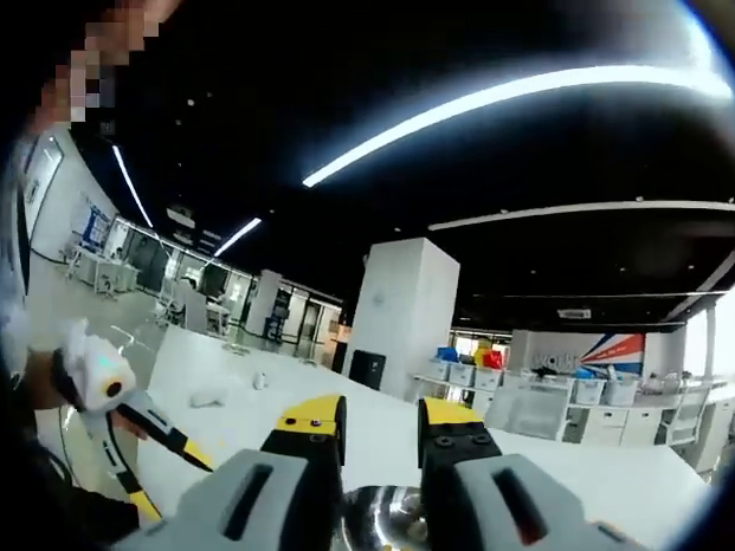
Input: Which of the two, point (498,440) or point (371,384), is further from the camera?
Output: point (371,384)
Input: am i right that point (429,393) is further from camera than point (237,279)
(yes/no)
Output: no
Input: Point (410,328) or point (191,303): which one is nearer the camera?
Output: point (191,303)
Input: Distance between point (498,440) and point (371,384) please
Output: 223 cm
